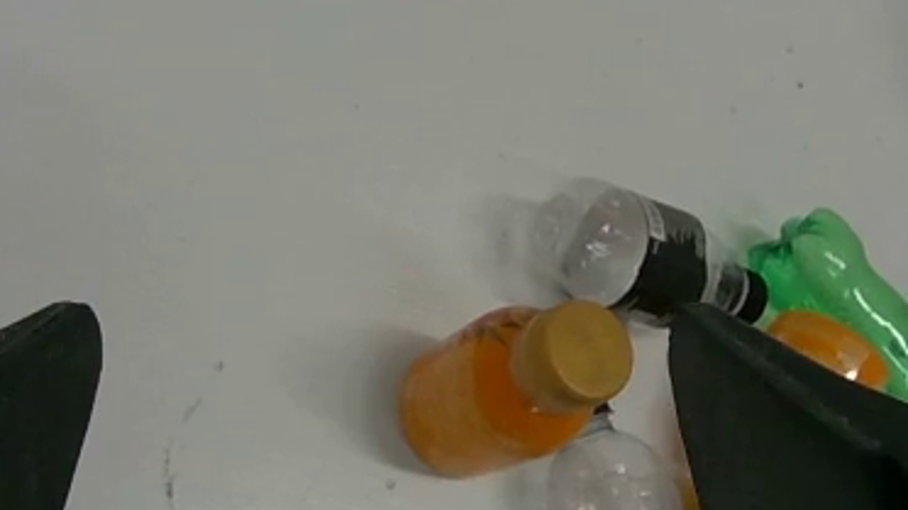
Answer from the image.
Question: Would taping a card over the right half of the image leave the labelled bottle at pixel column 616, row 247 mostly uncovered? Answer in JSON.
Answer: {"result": "no"}

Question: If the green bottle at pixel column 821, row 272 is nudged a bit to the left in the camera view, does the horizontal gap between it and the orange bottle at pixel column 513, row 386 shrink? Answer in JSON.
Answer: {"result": "yes"}

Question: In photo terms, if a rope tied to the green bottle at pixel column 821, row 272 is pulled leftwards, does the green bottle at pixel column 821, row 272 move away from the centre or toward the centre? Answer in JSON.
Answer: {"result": "toward the centre"}

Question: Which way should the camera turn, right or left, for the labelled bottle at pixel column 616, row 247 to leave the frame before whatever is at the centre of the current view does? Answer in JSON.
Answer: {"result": "left"}

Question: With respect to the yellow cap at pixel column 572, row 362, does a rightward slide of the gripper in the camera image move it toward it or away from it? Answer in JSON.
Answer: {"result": "toward it"}

